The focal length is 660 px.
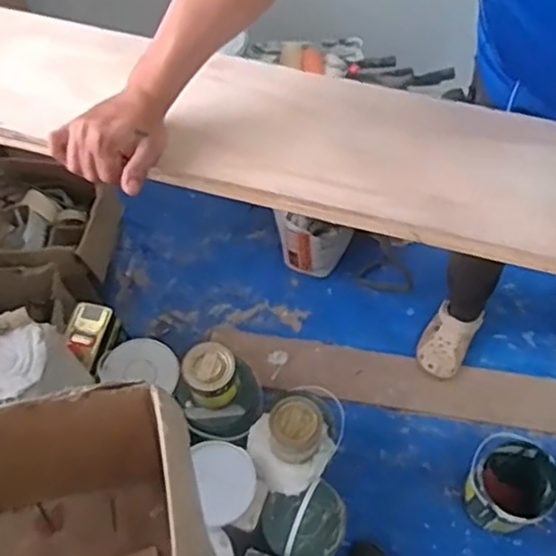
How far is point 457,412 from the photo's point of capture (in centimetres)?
159.4

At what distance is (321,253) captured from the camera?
5.662ft

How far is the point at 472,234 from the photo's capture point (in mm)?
720

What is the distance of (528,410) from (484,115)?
3.245 feet

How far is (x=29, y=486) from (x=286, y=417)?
0.51 metres

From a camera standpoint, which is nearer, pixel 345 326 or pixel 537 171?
pixel 537 171

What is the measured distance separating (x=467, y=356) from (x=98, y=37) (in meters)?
1.17

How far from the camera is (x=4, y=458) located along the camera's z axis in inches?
32.33

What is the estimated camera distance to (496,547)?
4.661ft

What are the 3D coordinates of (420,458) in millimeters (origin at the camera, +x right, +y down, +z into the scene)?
(352, 446, 1553)

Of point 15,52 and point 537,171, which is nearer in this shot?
point 537,171

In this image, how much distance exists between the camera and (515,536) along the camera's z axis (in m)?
1.44

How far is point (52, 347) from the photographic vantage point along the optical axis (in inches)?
47.99

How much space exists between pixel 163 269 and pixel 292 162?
106.1 centimetres

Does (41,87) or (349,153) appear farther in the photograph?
(41,87)

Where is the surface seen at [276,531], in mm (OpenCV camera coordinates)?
(-2, 514, 1280)

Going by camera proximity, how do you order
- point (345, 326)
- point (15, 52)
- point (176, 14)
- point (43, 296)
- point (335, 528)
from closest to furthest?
point (176, 14), point (15, 52), point (335, 528), point (43, 296), point (345, 326)

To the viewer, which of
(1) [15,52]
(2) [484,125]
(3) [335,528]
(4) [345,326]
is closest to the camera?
(2) [484,125]

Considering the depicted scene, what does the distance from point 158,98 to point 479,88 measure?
19.47 inches

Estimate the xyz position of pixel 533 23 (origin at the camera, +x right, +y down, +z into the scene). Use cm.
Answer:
(31.1, -30.4, 81.4)

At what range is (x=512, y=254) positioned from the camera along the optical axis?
70.4cm

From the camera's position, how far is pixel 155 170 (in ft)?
2.55

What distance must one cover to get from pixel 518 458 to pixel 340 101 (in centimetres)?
97.8
